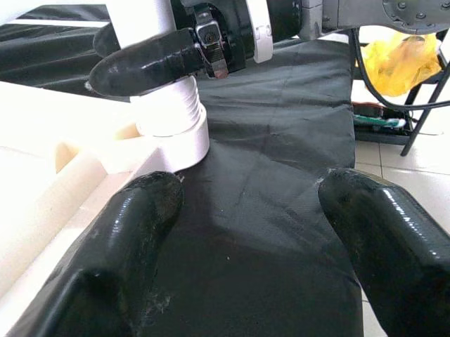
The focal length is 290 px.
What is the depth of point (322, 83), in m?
0.328
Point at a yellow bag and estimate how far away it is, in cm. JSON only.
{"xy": [401, 62], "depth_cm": 84.6}
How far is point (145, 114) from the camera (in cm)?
20.9
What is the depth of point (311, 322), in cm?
15.5
